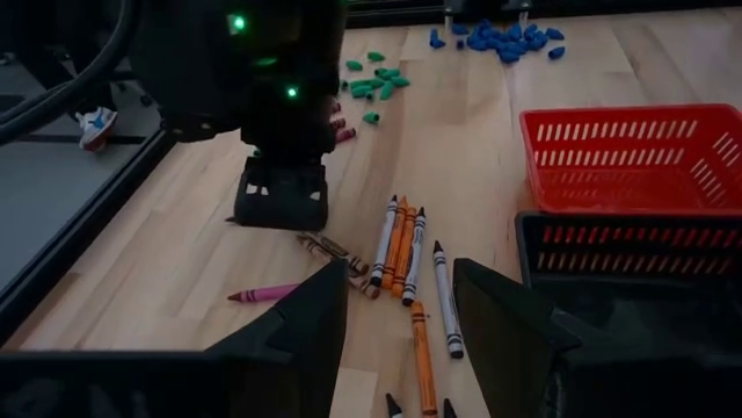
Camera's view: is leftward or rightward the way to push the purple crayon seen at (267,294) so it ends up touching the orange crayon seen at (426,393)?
rightward
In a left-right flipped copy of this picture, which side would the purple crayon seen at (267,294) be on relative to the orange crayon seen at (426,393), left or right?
right
